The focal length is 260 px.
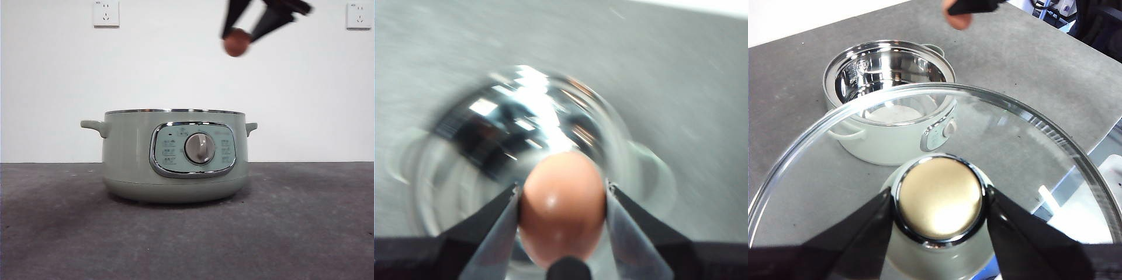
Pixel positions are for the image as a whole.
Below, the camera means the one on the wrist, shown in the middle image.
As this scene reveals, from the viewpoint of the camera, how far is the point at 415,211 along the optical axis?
264mm

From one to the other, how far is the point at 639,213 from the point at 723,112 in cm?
37.9

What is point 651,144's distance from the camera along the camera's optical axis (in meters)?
0.398

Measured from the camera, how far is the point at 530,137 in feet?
1.147

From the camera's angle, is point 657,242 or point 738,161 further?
point 738,161

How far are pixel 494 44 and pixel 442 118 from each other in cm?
29.8

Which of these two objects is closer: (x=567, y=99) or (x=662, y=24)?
(x=567, y=99)

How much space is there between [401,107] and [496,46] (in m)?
0.217

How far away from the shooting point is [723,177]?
361 mm

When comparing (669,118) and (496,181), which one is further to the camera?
(669,118)

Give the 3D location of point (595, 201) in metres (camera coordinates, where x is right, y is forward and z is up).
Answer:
(0.013, 0.116, -0.027)

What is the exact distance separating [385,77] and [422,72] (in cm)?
8.0

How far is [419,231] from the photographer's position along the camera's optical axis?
254 millimetres

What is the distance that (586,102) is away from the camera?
28.4 cm

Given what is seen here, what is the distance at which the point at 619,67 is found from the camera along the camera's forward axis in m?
0.472

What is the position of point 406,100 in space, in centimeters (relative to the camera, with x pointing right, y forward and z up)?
(-30.4, 50.8, 7.4)

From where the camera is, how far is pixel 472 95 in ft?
1.036
